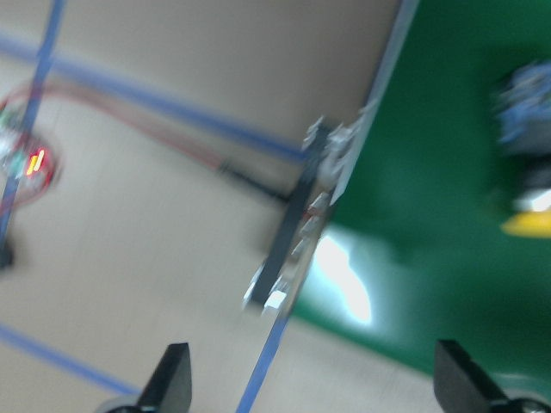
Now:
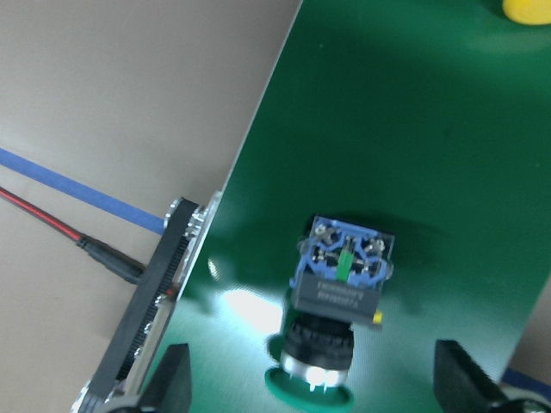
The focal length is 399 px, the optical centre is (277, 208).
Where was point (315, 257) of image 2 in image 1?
moved
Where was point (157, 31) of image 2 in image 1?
out of view
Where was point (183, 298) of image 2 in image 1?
moved
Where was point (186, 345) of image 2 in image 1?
on the gripper
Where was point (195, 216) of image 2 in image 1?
moved
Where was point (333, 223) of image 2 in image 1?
moved
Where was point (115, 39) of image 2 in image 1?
out of view
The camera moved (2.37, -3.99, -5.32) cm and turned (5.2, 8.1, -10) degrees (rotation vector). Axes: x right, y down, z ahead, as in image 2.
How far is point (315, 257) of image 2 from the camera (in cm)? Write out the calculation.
Same point in image 1: it moved, so can't triangulate
Depth ≈ 19.2 cm
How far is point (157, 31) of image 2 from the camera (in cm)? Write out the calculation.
Same point in image 1: out of view, so can't triangulate
Depth ≈ 31.3 cm
